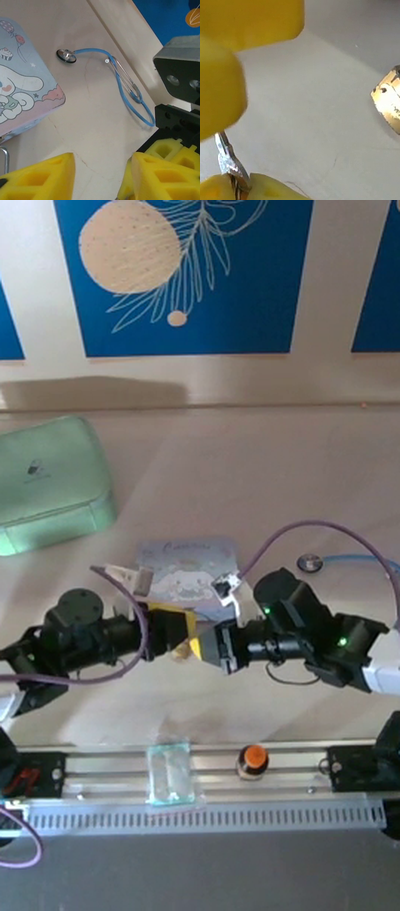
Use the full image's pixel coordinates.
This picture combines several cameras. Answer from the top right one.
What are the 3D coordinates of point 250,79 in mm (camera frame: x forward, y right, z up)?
(277, -41, 17)

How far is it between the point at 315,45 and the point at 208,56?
20.0 cm

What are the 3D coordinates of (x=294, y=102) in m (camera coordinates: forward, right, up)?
(0.251, -0.004, -0.002)

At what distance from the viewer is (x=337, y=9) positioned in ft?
0.803

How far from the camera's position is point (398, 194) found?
20.6 cm

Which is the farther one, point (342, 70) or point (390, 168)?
point (342, 70)

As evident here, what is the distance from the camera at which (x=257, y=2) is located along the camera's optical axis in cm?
9.1

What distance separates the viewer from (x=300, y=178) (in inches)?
9.40

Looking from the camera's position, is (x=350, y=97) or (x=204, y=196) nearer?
(x=204, y=196)

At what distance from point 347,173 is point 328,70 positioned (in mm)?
69

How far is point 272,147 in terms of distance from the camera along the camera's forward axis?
255mm

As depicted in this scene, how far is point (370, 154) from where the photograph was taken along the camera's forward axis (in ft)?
0.712

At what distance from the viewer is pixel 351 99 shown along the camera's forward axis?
0.750 feet

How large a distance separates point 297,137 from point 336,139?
29mm

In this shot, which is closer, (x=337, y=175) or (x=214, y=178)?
(x=214, y=178)

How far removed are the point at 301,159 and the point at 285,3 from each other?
165 mm

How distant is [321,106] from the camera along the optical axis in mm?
239

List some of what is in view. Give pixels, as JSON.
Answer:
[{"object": "key", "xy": [231, 162]}]
